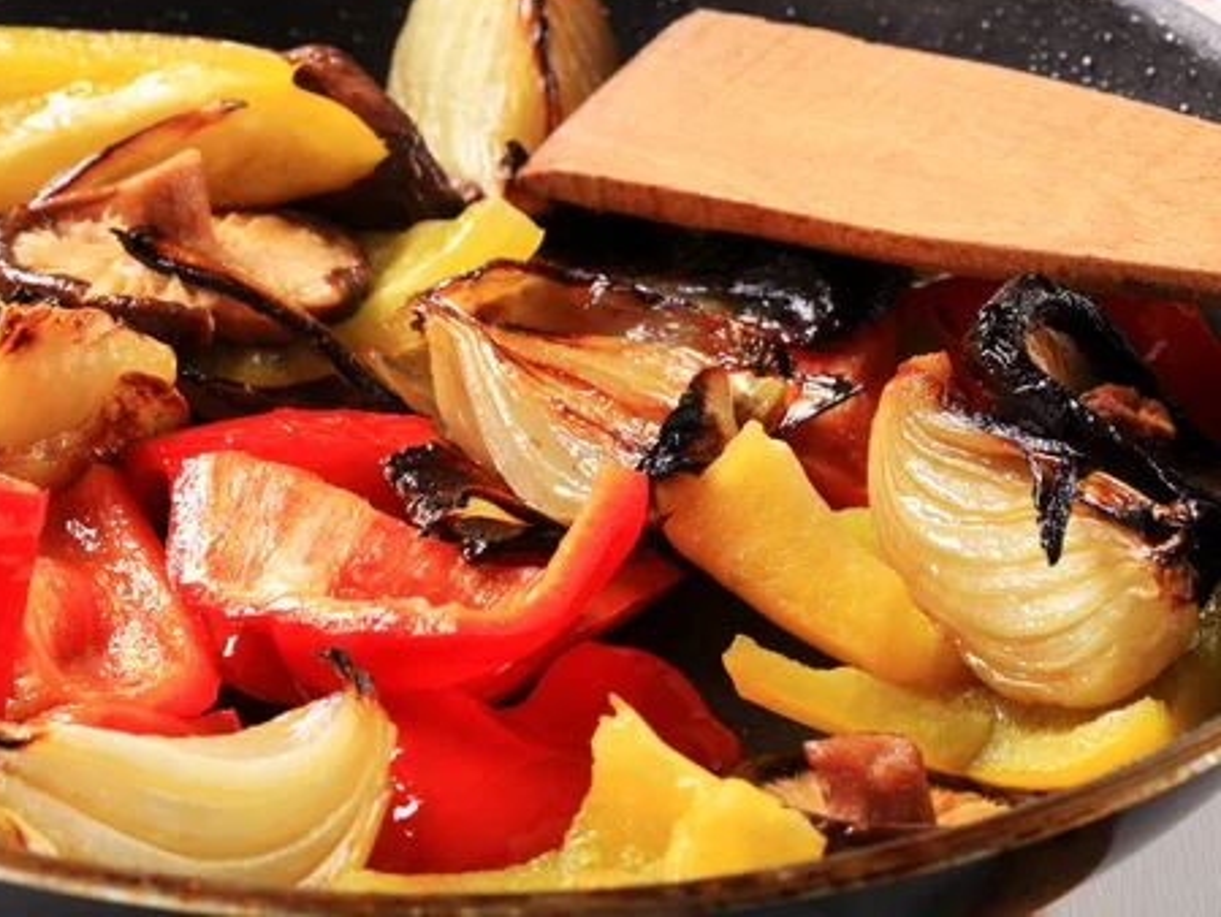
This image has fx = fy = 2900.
When the yellow bell pepper slice at (39, 107) and the red bell pepper slice at (375, 579) are compared by camera distance, the farther is the yellow bell pepper slice.
